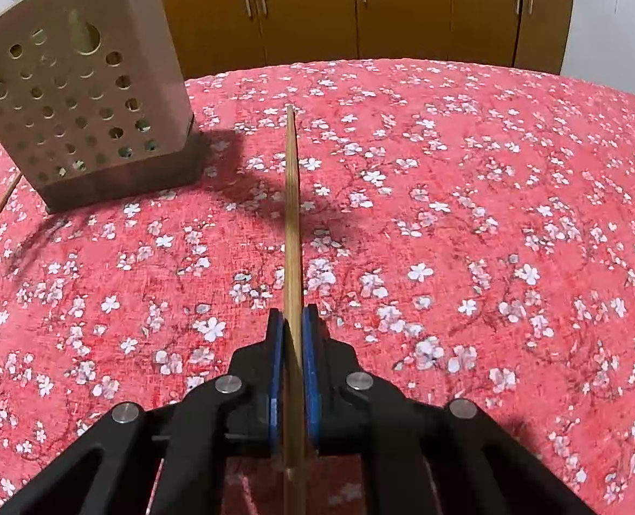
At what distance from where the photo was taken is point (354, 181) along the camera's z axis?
17.8 cm

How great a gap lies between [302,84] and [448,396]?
251 millimetres

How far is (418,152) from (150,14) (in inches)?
6.73

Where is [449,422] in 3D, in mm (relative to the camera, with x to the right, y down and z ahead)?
(31, 39, 67)

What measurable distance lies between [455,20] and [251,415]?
151.4 centimetres

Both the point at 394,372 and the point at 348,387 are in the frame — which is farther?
the point at 394,372

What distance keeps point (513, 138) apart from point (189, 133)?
0.725 ft

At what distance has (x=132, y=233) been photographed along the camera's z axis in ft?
0.538

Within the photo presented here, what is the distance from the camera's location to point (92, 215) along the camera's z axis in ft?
0.580

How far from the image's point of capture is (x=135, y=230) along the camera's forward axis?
165 millimetres

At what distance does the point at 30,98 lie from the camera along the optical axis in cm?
11.4

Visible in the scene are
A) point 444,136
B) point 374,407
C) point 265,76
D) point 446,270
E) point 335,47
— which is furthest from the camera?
point 335,47

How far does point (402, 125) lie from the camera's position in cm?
20.9

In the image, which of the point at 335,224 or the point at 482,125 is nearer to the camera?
the point at 335,224

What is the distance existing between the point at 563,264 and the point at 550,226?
0.083 feet

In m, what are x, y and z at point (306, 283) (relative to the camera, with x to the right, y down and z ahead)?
(-0.005, 0.011, 0.141)

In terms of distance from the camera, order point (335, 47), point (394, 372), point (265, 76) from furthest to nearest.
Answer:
point (335, 47), point (265, 76), point (394, 372)

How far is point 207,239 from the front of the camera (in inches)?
6.24

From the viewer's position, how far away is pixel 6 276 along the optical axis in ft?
0.492

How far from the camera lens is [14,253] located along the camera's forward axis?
16.1 centimetres

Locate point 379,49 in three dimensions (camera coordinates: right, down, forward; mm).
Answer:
(266, -830, 1143)

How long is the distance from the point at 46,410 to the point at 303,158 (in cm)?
19.7

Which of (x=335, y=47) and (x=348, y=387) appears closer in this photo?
(x=348, y=387)
